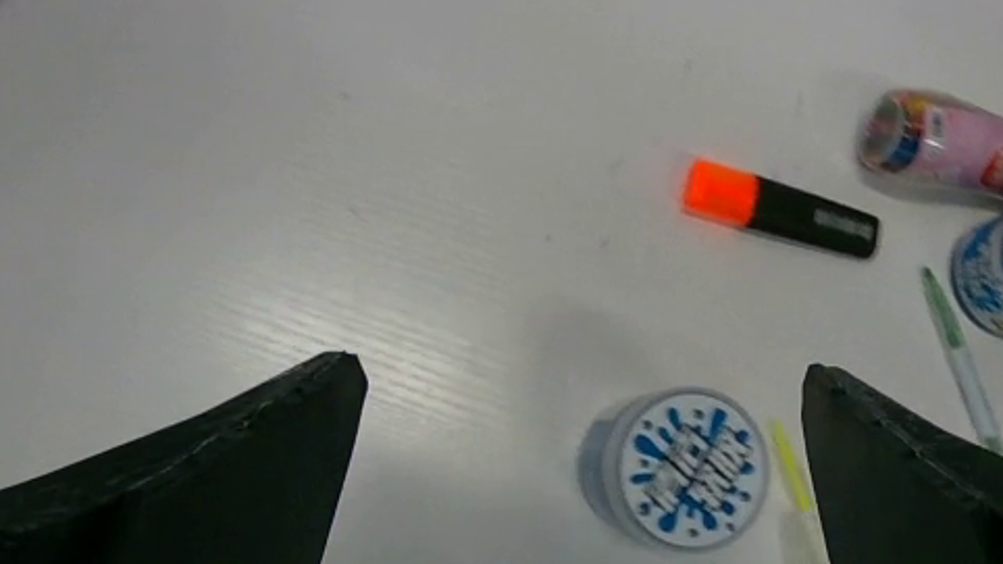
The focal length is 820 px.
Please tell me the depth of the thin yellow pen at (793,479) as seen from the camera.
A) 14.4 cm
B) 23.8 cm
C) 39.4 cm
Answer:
C) 39.4 cm
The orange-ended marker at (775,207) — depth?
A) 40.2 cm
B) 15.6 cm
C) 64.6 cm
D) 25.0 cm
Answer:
A) 40.2 cm
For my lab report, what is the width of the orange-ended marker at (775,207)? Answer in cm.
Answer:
2.6 cm.
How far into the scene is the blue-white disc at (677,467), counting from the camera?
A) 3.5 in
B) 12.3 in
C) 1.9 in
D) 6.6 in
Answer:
B) 12.3 in
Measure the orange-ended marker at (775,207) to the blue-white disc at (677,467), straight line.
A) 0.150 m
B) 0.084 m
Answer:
A) 0.150 m
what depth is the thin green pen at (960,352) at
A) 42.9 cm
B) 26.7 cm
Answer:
A) 42.9 cm
